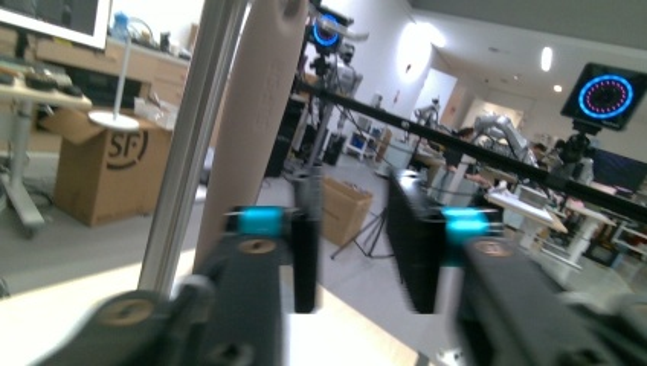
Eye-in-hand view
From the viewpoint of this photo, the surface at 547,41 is 4.939 m away.
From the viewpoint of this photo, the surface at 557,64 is 4.918 m away.
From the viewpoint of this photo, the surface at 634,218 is 0.749 m away.
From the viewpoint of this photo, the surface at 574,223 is 4.359 m away.
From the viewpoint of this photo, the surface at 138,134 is 1.614 m away.
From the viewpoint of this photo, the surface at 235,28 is 0.156 m away.
